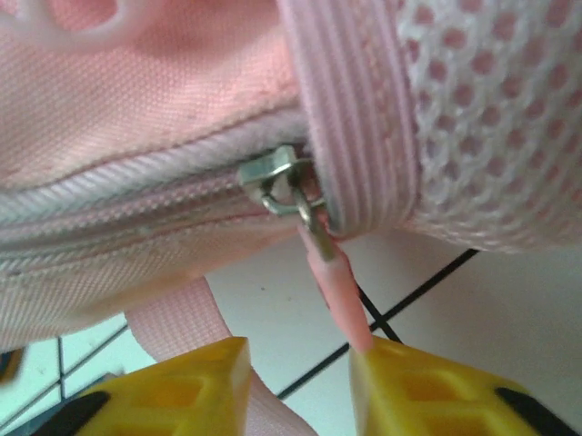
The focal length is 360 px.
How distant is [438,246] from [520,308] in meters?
0.04

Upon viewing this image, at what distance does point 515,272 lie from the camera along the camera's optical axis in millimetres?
152

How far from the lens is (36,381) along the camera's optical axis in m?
0.25

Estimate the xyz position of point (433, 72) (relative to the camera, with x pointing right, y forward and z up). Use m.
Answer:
(0.024, 0.059, 0.025)

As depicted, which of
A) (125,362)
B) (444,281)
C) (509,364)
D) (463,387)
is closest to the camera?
(463,387)

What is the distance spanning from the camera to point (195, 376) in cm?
7.1

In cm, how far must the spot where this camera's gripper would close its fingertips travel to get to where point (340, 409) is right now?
8.3

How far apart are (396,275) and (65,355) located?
23.8 centimetres

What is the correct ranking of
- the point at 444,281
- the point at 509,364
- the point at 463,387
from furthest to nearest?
1. the point at 444,281
2. the point at 509,364
3. the point at 463,387

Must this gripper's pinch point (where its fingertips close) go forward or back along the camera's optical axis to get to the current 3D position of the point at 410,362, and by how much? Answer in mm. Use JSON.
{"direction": "back", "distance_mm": 20}

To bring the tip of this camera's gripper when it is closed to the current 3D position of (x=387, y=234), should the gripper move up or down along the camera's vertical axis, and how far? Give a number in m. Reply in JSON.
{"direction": "up", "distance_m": 0.028}

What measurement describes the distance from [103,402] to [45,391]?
245 mm

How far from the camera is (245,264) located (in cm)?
21.9

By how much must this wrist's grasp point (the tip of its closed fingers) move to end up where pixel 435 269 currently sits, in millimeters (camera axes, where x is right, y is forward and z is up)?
(65, 74, 12)

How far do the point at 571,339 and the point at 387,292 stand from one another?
0.233ft

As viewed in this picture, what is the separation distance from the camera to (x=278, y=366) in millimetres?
180

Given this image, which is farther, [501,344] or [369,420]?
[501,344]

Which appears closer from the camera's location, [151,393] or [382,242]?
[151,393]

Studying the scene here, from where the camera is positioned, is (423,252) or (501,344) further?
(423,252)

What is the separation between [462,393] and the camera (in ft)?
0.21

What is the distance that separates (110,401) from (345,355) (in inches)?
4.90

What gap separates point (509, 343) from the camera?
0.463ft

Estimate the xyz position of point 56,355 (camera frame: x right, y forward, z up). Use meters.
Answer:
(-0.170, 0.258, -0.097)

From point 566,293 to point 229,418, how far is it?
141 millimetres

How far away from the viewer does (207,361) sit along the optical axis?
0.249 feet

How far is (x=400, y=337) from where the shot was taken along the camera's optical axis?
0.16 m

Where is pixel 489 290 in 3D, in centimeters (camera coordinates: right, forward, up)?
(8.5, 15.3, -2.9)
